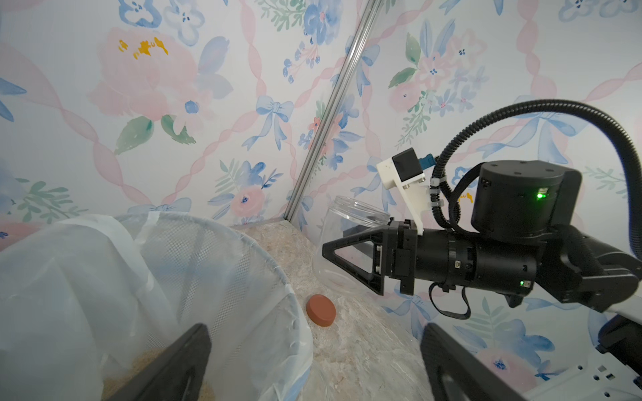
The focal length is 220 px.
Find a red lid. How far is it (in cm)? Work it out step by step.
Location: (321, 309)
Opposite edges: (307, 303), (335, 317)
Size in pixels = √((335 − 307)² + (317 − 303)²) = 31 px
Real size ≈ 8.1 cm
Depth = focal length × real size ÷ size in pixels = 220 × 8.1 ÷ 31 = 57.5 cm
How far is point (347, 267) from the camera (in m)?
0.275
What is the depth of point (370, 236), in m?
0.254
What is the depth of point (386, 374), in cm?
53.3
